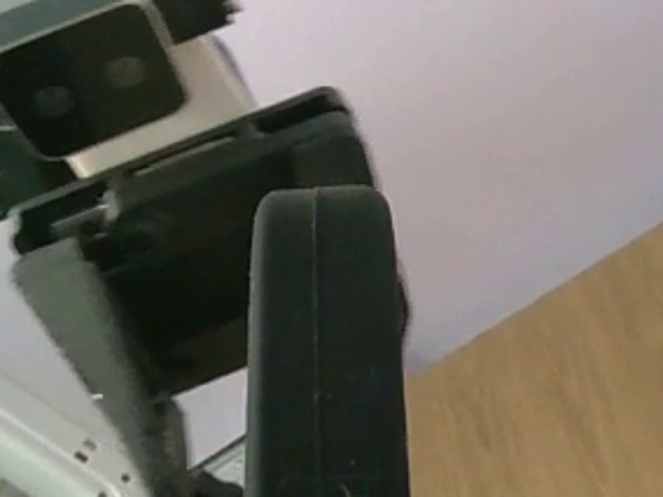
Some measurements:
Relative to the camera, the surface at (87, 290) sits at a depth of 0.23 m.
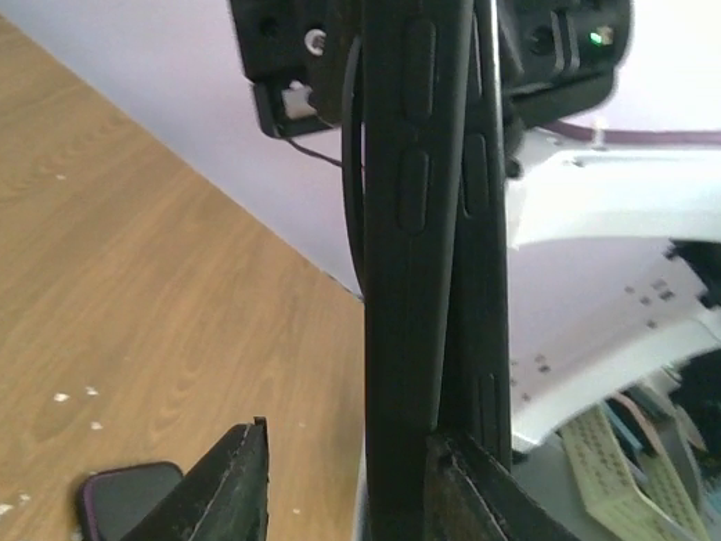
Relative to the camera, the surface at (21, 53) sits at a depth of 0.56 m.
